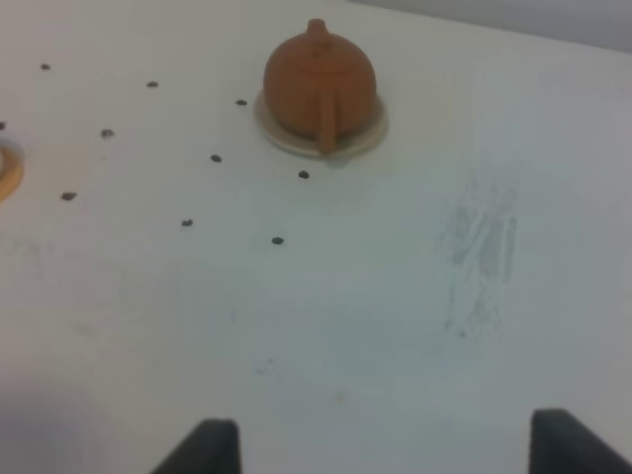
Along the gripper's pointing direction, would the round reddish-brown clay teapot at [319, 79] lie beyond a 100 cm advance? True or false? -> False.
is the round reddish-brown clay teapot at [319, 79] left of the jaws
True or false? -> True.
